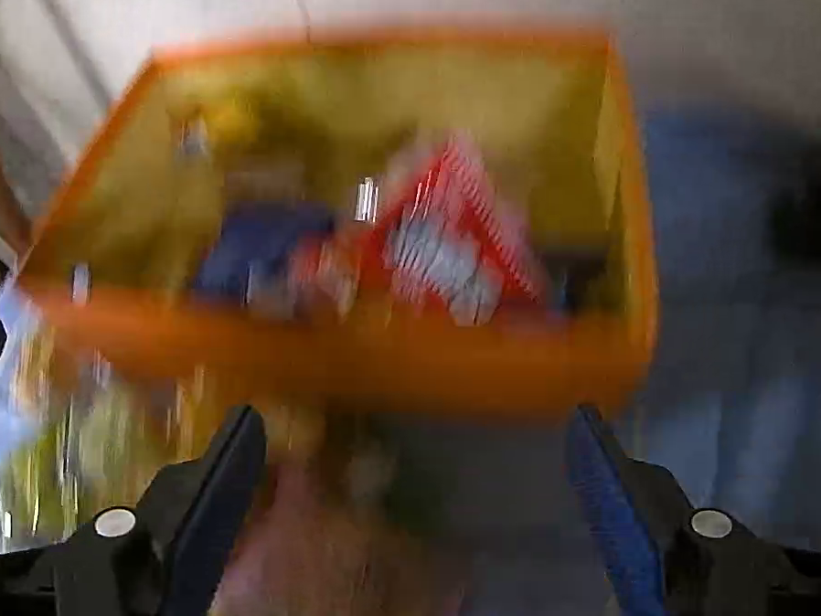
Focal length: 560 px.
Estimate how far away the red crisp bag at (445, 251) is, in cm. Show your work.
Real span ~ 7.2 cm
Endpoints: (387, 288), (511, 211)
Apparent span = sqrt((511 - 387)**2 + (288 - 211)**2) = 146 px
Depth = focal length * real span / apparent span = 560 * 7.2 / 146 = 27.6 cm
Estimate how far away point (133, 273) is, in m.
0.368
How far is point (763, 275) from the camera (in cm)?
33.1
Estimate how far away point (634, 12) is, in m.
0.328
